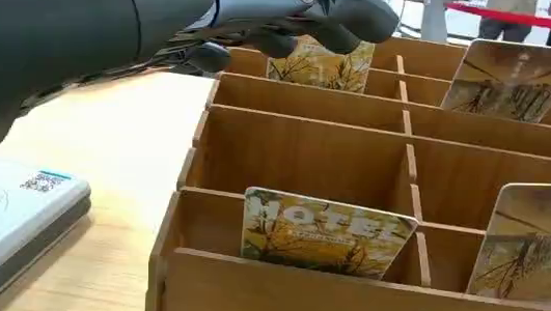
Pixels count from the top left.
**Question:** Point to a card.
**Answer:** <323, 232>

